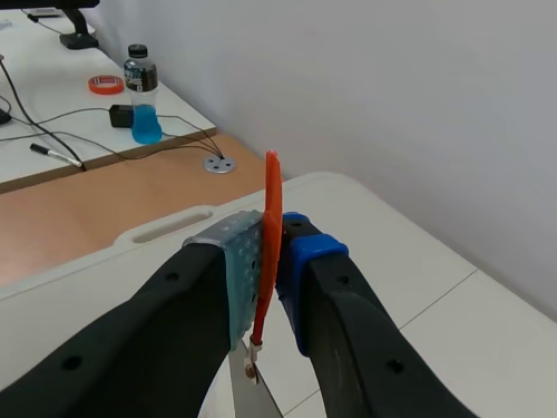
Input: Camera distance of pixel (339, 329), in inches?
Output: about 3.0 in
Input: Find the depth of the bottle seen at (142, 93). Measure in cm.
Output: about 101.0 cm
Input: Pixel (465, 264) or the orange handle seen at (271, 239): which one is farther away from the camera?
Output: pixel (465, 264)
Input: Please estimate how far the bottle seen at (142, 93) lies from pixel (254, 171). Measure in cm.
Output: about 30.6 cm
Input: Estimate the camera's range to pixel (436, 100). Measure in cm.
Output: about 66.1 cm
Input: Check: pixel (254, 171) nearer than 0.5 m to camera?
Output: no
